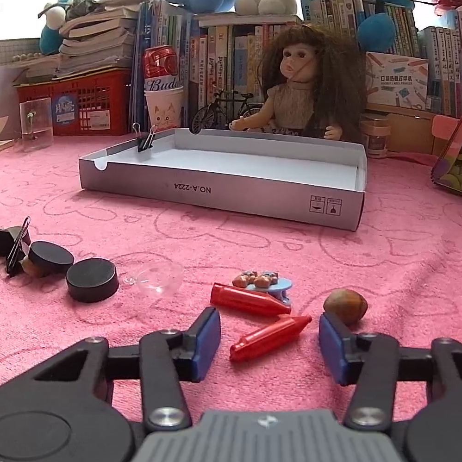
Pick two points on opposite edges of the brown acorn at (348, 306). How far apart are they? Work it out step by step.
Physical span ≈ 2.1 cm
Opposite edges: (329, 294), (363, 316)
Span in pixels = sqrt((363 - 329)^2 + (316 - 294)^2) = 40 px
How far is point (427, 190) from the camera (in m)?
0.419
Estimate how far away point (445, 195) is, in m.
0.407
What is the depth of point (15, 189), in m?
0.355
